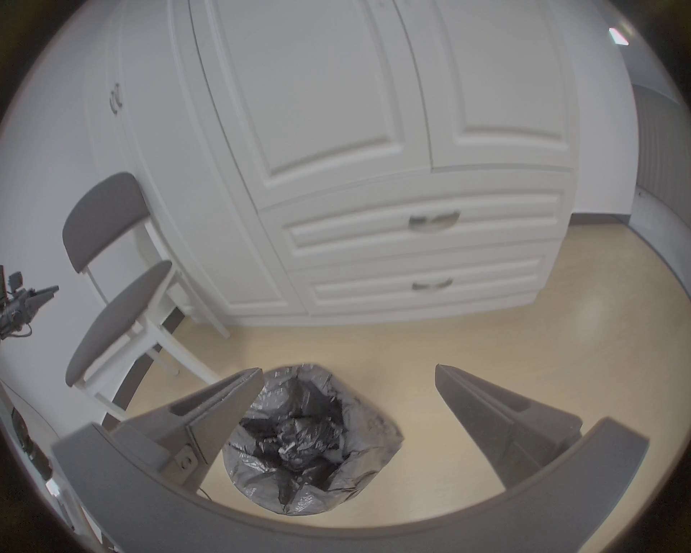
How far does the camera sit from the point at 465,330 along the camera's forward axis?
1.649 feet

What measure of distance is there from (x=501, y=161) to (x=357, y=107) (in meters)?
0.30

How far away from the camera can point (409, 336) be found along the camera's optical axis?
0.55 meters

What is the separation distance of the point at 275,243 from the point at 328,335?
36.1 centimetres

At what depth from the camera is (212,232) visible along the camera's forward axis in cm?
46.4

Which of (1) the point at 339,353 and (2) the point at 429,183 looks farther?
(1) the point at 339,353

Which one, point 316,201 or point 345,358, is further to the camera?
point 345,358

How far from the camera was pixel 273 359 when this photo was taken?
0.60 metres

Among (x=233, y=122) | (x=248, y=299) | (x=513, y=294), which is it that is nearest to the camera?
(x=233, y=122)

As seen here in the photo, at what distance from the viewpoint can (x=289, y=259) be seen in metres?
0.49

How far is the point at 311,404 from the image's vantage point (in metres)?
0.31

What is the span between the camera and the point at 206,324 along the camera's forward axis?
0.85m

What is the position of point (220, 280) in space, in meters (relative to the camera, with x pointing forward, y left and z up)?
(0.592, 0.450, -0.012)

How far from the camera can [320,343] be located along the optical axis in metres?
0.61

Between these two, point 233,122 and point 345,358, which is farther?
point 345,358

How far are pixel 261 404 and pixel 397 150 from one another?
51.4 centimetres

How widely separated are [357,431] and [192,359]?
0.41 m

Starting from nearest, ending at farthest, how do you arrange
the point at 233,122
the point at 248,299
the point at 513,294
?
1. the point at 233,122
2. the point at 513,294
3. the point at 248,299

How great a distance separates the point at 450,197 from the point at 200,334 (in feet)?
3.86

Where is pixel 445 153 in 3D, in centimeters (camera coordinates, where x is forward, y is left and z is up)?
(28.2, -18.7, 23.0)

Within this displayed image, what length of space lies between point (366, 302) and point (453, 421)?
15.29 inches

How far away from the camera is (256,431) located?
241 millimetres

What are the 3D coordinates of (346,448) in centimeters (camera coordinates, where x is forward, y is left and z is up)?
(18.8, -0.2, -22.0)
